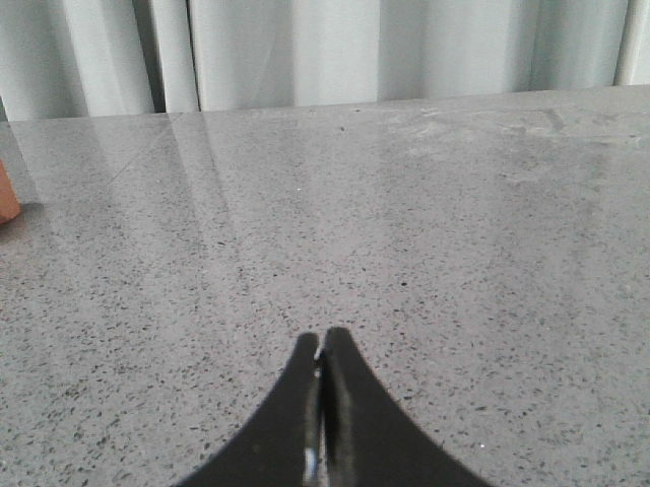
**Question:** Tell me the distance between the camera and pixel [438, 161]. Give it in inches. Use a full sentence.
**Answer:** From the viewpoint of this photo, pixel [438, 161] is 18.0 inches away.

**Question:** Tell me the distance between the camera and pixel [466, 54]. Give it in inches. Use a full sentence.
**Answer:** From the viewpoint of this photo, pixel [466, 54] is 25.0 inches away.

**Question:** Tell me the distance between the camera and pixel [615, 178]. Give it in inches. Use a full sentence.
**Answer:** From the viewpoint of this photo, pixel [615, 178] is 15.6 inches away.

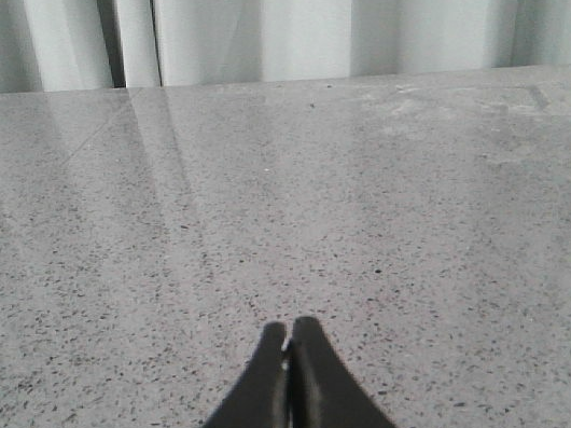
**Question:** Tell me the distance between the camera and pixel [28, 85]. Give it in inches. Use a full sentence.
**Answer:** From the viewpoint of this photo, pixel [28, 85] is 28.4 inches away.

**Question:** Tell me the distance between the camera and pixel [284, 179]. Give it in inches. Use a full sentence.
**Answer:** From the viewpoint of this photo, pixel [284, 179] is 15.9 inches away.

**Question:** Tell me the distance between the camera and pixel [98, 375]. Give it in inches. Use a full sentence.
**Answer:** From the viewpoint of this photo, pixel [98, 375] is 9.1 inches away.

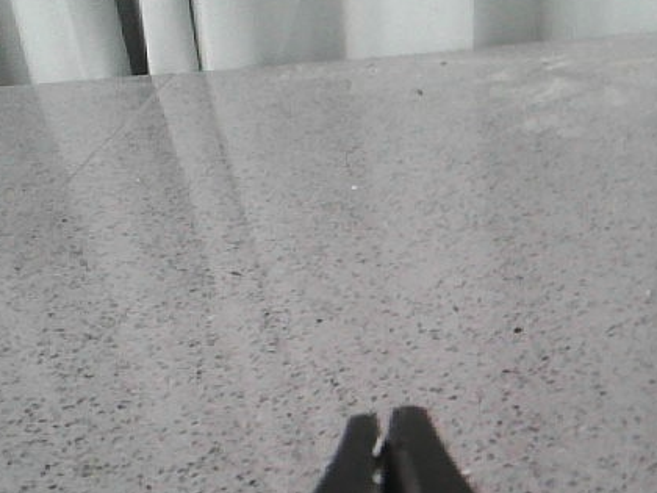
**Question:** Tell me the distance between the camera and pixel [149, 230]. Give it in inches. Use a full sentence.
**Answer:** From the viewpoint of this photo, pixel [149, 230] is 16.1 inches away.

**Question:** Tell me the distance between the camera and pixel [193, 470]. Give it in inches. Use a full sentence.
**Answer:** From the viewpoint of this photo, pixel [193, 470] is 9.4 inches away.

**Question:** Tell me the distance between the camera and pixel [99, 426]. Give it in inches. Use a full sentence.
**Answer:** From the viewpoint of this photo, pixel [99, 426] is 10.5 inches away.

